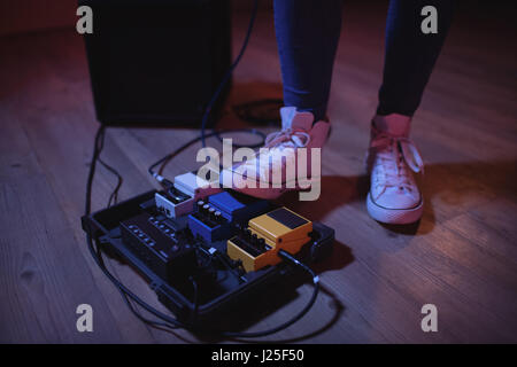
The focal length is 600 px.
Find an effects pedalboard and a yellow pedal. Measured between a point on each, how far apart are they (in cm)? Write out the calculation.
Effects pedalboard: pixel (206, 243), depth ≈ 90.1 cm
Yellow pedal: pixel (269, 239), depth ≈ 85.8 cm
Difference across the image ≈ 9.5 cm
Depth difference = 90.1 − 85.8 = 4.3 cm
Straight-line distance = √(difference across the image² + depth difference²) = √(9.5² + 4.3²) = 10.4 cm
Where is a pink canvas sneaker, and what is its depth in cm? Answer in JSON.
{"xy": [393, 172], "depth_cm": 105.9}
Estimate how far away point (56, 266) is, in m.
0.90
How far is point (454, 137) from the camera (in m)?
1.34
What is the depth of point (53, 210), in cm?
103.6
